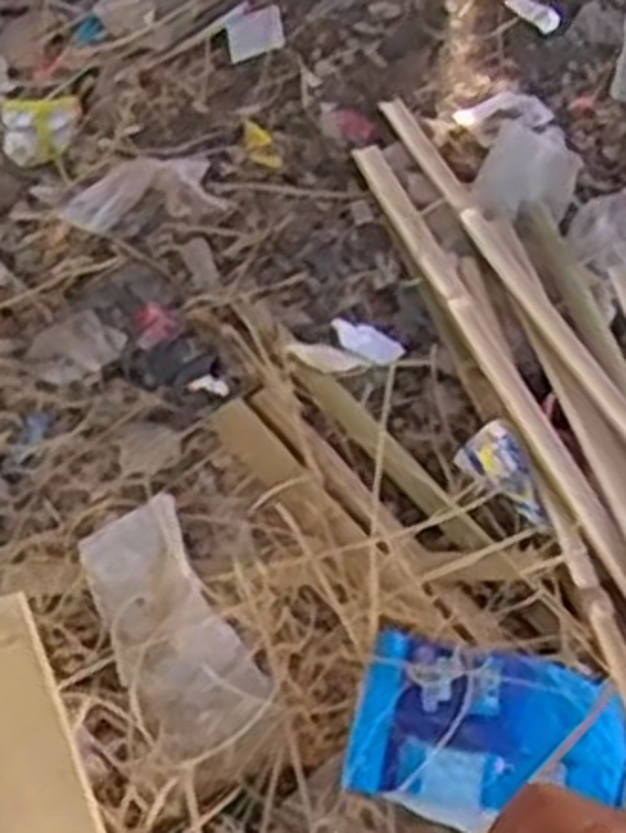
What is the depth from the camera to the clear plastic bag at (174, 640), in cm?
102.3
